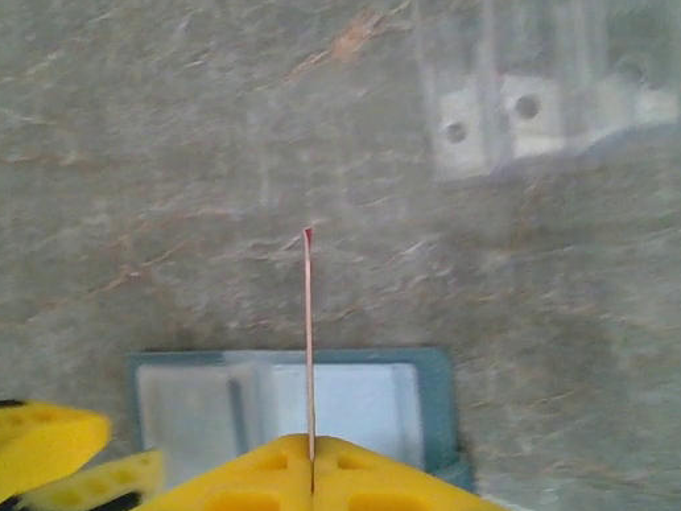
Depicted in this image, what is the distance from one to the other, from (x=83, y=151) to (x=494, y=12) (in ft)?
0.663

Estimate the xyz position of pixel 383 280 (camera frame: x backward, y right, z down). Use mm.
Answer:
(-207, 17, 10)

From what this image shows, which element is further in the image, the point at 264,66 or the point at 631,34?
the point at 264,66

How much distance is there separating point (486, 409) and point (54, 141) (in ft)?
0.812

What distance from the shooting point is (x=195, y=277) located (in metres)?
0.239

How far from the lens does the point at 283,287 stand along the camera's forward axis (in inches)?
8.78

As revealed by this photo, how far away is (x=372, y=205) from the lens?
207 millimetres

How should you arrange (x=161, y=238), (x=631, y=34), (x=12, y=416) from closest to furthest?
(x=631, y=34), (x=12, y=416), (x=161, y=238)

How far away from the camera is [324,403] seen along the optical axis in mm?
220

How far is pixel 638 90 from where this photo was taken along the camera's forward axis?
0.172 m

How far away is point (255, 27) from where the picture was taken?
8.65 inches

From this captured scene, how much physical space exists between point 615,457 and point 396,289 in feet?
0.316

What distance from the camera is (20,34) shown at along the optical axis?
0.269 meters

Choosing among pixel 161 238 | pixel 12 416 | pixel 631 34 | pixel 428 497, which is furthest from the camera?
pixel 161 238

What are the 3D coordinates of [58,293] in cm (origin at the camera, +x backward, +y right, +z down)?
(-27.2, -15.3, 2.1)

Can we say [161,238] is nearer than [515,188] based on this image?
No

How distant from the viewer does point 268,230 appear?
0.734 feet

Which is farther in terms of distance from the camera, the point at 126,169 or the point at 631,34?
the point at 126,169

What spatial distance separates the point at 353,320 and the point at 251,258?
0.176 ft

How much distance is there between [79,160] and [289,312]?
0.139m

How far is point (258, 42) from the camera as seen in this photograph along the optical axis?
22.0cm

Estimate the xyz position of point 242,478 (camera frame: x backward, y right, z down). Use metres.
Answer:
(-0.073, -0.014, 0.032)

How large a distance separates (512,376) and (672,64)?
0.380 feet
